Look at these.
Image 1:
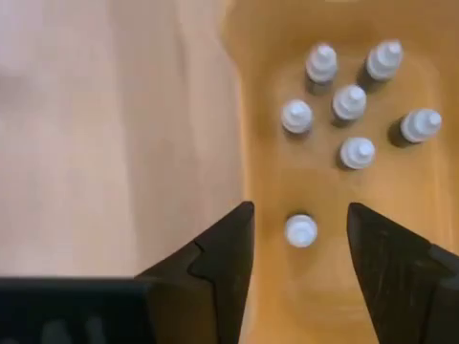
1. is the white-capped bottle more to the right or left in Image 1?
Right
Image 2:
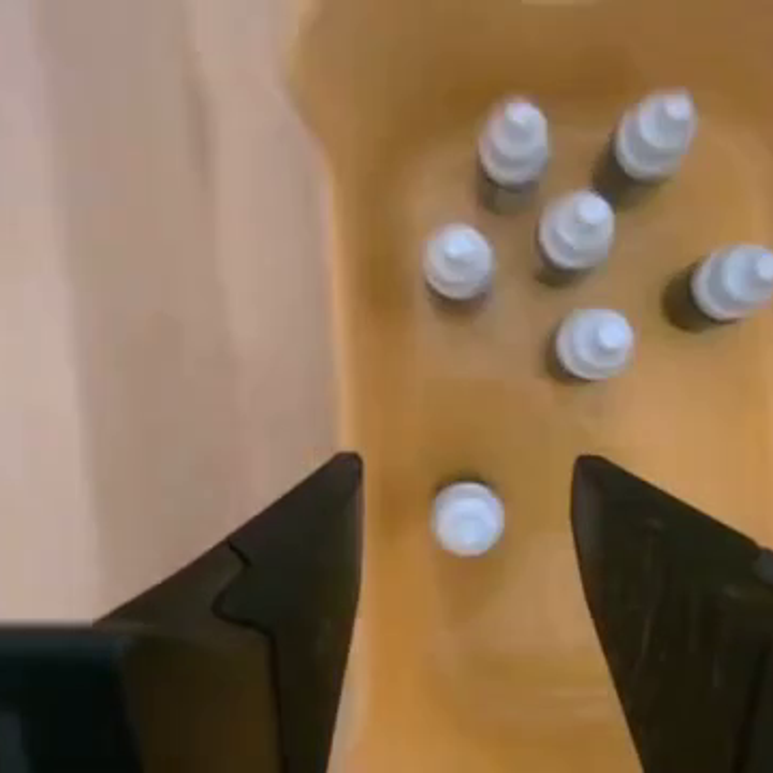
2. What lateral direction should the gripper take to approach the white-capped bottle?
Right
